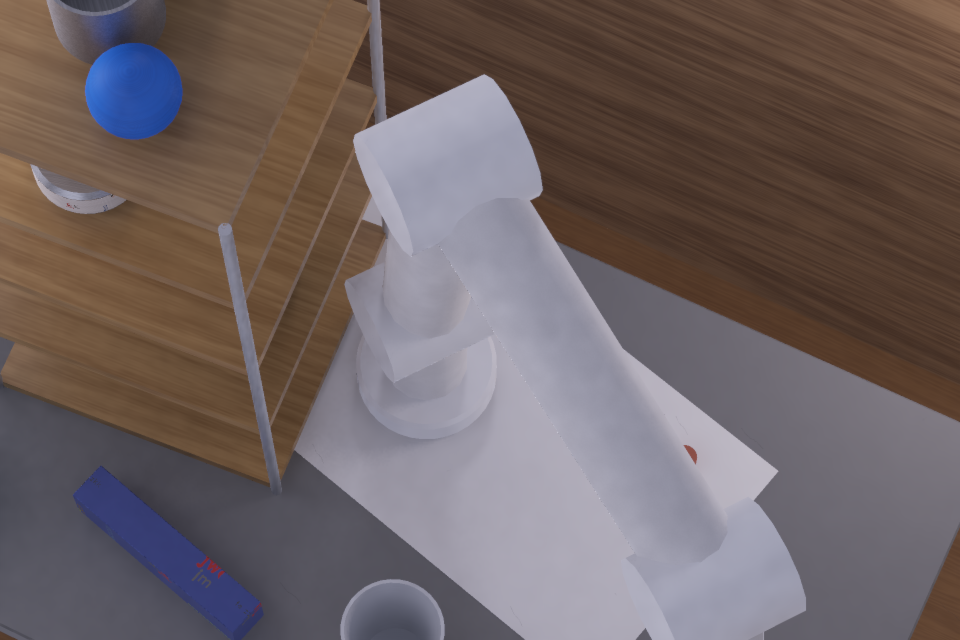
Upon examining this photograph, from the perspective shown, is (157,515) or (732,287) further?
(732,287)

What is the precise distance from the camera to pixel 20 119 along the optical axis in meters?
2.091

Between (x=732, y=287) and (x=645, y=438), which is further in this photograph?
(x=732, y=287)

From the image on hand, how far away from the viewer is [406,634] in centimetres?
259.1

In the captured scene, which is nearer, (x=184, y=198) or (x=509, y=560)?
(x=184, y=198)

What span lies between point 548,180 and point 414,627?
1017mm

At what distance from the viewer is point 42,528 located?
8.617ft

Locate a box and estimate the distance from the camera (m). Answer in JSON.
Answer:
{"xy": [168, 555], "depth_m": 2.572}

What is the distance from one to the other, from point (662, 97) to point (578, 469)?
24.63 inches

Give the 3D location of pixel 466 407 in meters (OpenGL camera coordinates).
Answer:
(-0.012, -0.077, -2.630)

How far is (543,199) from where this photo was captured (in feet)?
11.642

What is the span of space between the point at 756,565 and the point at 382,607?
1.596ft

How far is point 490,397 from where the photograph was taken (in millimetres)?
2659

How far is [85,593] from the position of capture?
2.606 m

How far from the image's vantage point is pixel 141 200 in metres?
2.075

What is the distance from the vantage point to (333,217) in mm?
2553

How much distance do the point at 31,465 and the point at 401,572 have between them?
34.3 centimetres

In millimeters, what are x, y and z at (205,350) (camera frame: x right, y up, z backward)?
(-216, -24, -2351)
